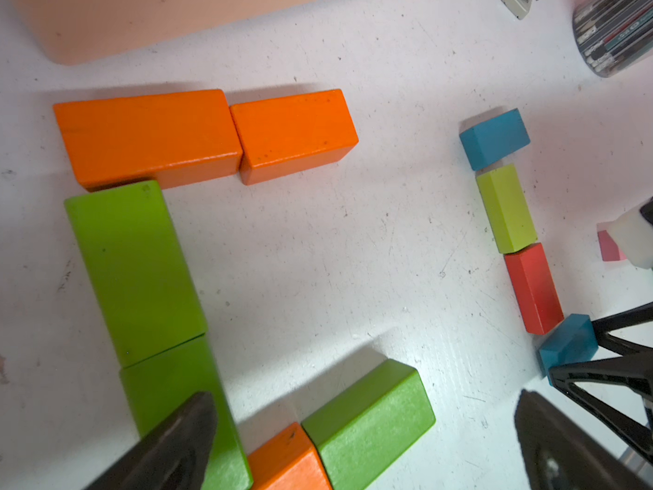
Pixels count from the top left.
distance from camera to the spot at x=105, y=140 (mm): 124
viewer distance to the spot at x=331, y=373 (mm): 172
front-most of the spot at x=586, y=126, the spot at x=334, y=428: spot at x=334, y=428
